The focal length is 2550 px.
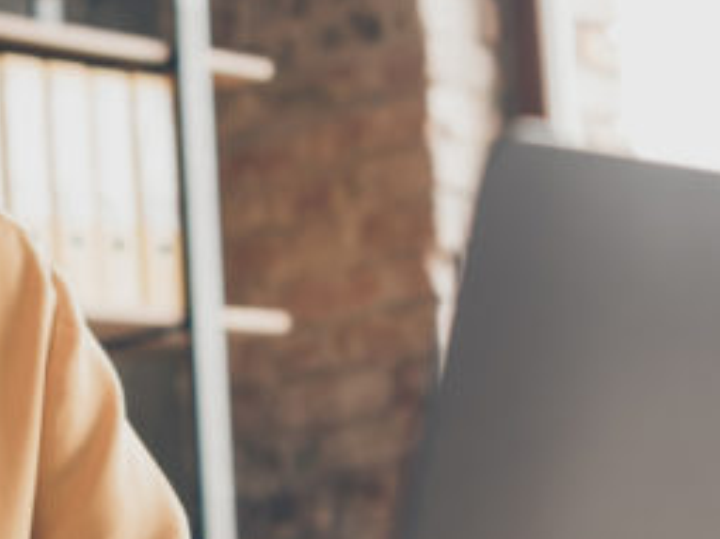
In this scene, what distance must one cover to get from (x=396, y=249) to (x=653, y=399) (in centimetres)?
334

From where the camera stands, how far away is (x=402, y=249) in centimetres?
389

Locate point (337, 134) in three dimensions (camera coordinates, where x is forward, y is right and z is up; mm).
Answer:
(4016, -38, 212)

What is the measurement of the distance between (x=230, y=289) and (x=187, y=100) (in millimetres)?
718

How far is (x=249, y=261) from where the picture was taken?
4.13 meters

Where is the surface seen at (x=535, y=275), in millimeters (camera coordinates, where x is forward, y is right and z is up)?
(535, 36, -1)

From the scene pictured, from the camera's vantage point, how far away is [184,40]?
138 inches

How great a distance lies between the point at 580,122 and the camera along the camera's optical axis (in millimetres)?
4072

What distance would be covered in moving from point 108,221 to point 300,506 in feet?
2.66

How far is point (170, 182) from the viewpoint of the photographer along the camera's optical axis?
3.49 meters

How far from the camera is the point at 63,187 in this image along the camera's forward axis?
333cm

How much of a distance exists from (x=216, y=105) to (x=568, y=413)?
3705 mm

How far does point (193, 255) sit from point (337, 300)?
0.59 m

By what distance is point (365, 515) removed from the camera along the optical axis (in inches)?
154

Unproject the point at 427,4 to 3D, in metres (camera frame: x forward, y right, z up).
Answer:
(3.92, 0.10, 0.40)

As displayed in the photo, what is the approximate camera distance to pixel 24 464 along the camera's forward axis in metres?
1.06

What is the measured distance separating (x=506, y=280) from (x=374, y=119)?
11.3ft

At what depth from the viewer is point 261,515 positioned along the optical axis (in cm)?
410

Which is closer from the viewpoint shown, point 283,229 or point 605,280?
point 605,280
